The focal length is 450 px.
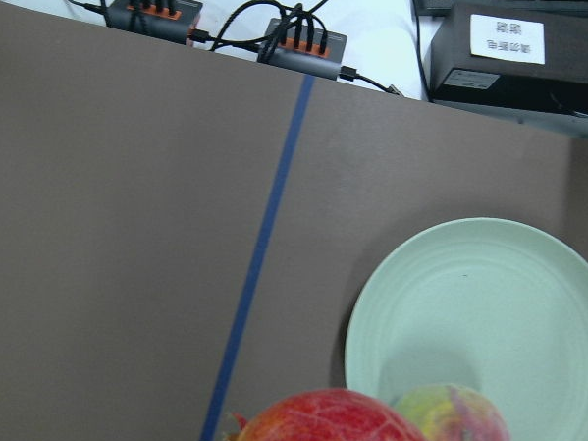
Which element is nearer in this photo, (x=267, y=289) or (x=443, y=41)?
(x=267, y=289)

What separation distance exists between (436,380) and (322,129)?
23.3cm

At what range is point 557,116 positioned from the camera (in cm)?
49.7

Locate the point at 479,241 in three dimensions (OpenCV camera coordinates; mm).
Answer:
(156, 17, 382)

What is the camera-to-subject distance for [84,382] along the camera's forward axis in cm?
35.1

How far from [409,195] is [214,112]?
0.188 meters

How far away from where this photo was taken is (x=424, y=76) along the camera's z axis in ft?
1.661

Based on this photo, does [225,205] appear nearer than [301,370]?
No

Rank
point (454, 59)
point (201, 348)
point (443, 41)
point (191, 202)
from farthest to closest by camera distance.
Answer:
point (443, 41), point (454, 59), point (191, 202), point (201, 348)

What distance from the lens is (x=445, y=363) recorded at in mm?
367

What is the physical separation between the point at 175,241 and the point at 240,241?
0.177ft

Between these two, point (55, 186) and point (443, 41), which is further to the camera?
point (443, 41)

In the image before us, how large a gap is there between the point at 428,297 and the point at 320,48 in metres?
0.271

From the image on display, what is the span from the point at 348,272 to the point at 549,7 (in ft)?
1.294

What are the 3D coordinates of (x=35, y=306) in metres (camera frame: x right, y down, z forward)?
(-0.206, 0.069, 0.360)

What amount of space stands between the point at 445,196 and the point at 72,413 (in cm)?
35.3

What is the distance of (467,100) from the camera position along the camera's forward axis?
0.498 m

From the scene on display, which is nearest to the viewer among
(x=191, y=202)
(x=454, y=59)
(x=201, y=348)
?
(x=201, y=348)

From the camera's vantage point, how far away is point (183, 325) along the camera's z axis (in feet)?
1.197

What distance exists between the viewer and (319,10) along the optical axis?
20.75 inches

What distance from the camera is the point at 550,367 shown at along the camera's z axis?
0.371 m

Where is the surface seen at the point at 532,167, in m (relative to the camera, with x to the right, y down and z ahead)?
(0.218, -0.048, 0.414)

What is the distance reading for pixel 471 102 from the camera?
0.499m
